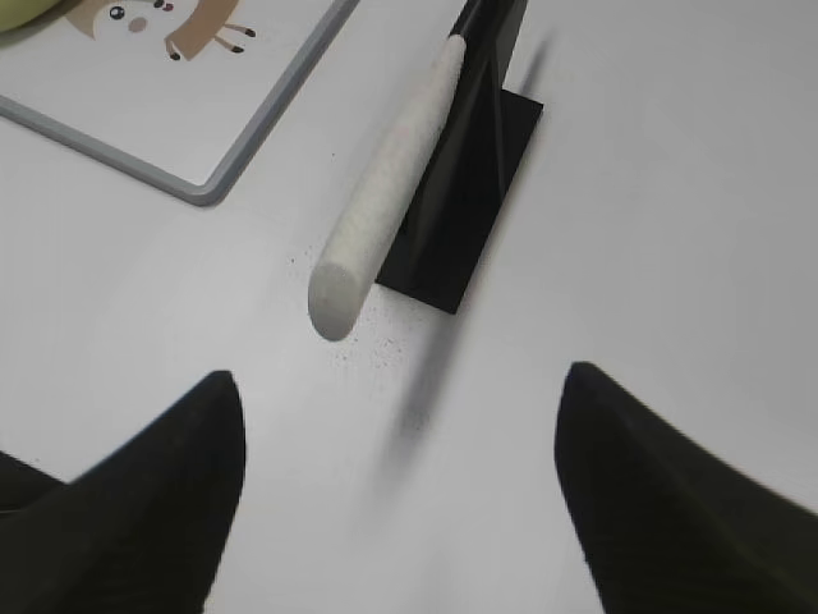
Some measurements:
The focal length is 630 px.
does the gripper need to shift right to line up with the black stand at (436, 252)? yes
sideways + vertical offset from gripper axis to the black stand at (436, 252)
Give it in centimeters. right: 2.2, then down: 6.2
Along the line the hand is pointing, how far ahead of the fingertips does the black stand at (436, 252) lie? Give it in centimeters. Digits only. 24.0
